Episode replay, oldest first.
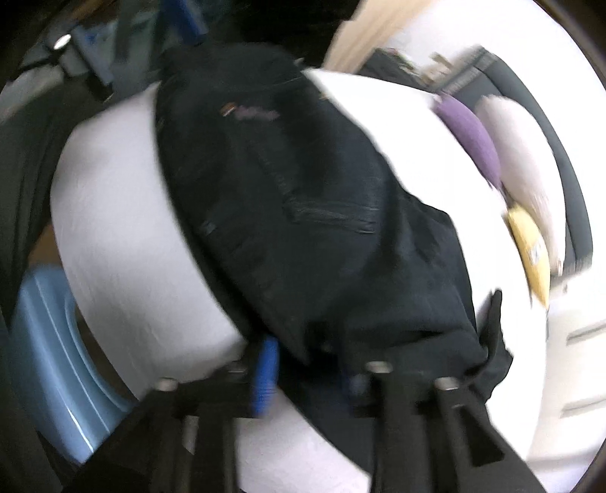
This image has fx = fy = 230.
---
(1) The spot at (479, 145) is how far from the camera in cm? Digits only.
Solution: 58.1
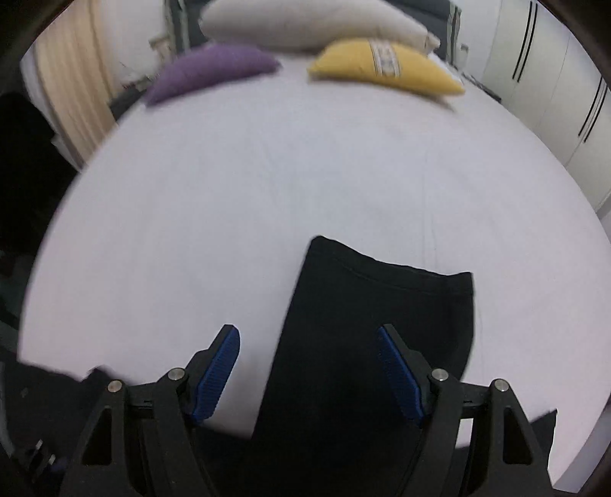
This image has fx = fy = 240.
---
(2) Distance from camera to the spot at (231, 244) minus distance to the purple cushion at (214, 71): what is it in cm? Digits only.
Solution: -19.4
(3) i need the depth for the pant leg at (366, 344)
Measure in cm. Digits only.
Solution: 17.6
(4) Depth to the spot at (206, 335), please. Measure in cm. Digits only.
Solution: 18.8
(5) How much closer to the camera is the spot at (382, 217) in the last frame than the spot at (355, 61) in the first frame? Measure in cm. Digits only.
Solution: 93.7
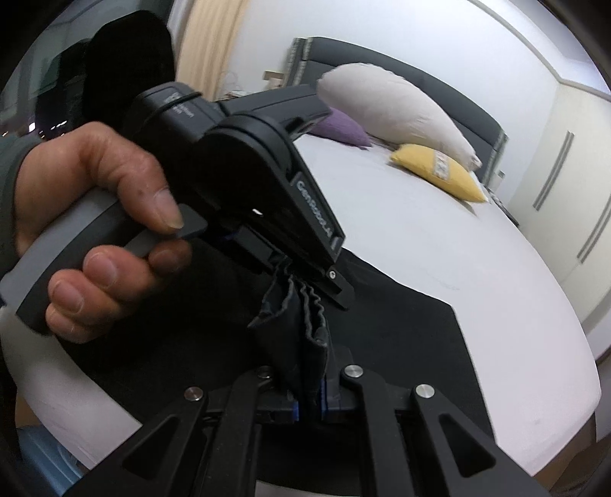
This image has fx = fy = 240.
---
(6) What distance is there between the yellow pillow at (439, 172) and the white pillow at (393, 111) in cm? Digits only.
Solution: 55.3
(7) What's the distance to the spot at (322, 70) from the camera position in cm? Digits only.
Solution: 148.7
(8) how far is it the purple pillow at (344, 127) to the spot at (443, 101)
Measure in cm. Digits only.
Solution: 134.4
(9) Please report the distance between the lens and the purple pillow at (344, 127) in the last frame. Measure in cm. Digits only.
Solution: 88.8
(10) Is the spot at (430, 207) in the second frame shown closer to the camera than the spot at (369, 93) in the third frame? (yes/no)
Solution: Yes.
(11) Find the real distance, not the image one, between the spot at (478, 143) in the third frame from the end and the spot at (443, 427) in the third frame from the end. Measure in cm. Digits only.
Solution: 91.8
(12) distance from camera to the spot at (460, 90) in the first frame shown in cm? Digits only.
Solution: 109.7
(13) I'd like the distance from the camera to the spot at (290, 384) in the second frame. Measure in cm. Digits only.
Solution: 16.5
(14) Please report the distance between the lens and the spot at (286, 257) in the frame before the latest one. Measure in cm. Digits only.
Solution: 22.2
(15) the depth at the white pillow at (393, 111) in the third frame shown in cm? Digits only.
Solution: 105.3
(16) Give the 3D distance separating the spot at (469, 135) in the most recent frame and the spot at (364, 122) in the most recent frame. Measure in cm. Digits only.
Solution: 118.1
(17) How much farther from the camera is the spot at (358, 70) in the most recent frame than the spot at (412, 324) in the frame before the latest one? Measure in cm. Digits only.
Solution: 88.8
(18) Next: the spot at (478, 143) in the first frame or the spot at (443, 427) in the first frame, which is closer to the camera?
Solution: spot at (443, 427) in the first frame
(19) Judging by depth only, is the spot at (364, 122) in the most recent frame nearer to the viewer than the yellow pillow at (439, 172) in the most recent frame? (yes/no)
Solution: No.
